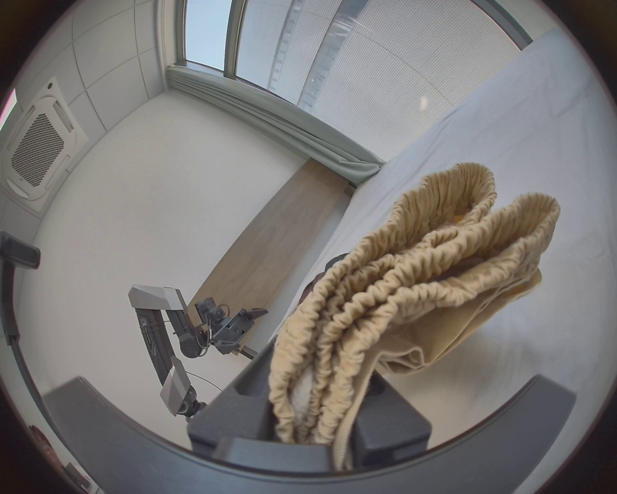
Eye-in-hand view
What's the distance from my viewpoint to the point at (203, 192)?
Answer:
1.016 metres
Let me know whether the point at (372, 114) is farther from the camera than 0.6 metres.
Answer:
yes
Compute the depth of the point at (342, 208) in camera coordinates.
Answer:
1.260 metres
